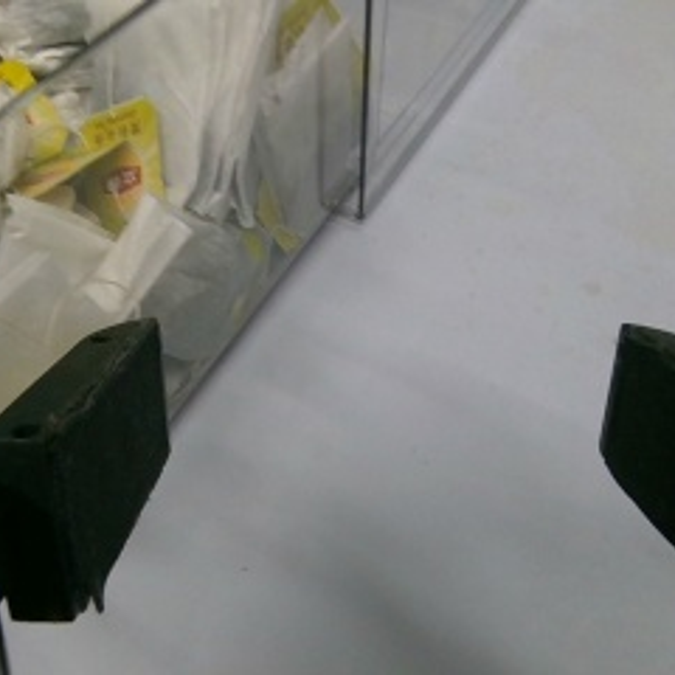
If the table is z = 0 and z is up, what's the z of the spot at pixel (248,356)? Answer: 0.0 cm
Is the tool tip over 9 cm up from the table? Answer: no
